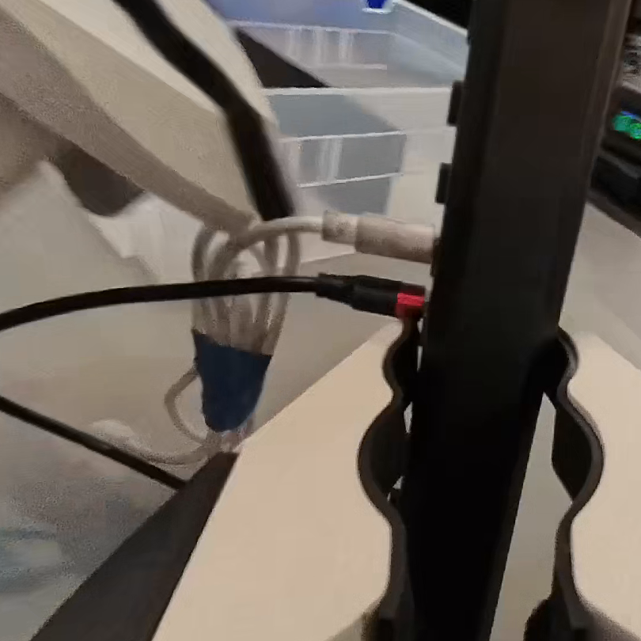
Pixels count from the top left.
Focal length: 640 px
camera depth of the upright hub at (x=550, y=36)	3.8 inches.
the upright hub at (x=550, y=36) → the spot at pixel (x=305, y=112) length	9.5 inches.
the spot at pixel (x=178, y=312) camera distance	13.5 inches.
